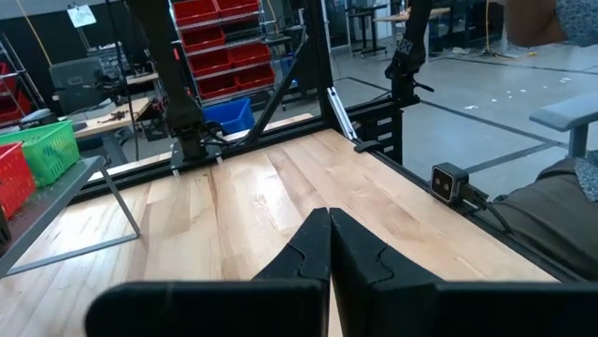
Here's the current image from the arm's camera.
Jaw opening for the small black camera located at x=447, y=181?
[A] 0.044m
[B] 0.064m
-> A
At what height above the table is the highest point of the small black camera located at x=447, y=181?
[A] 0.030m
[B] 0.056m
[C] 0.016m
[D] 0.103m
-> B
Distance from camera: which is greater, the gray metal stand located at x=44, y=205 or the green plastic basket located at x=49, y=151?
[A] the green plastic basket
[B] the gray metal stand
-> A
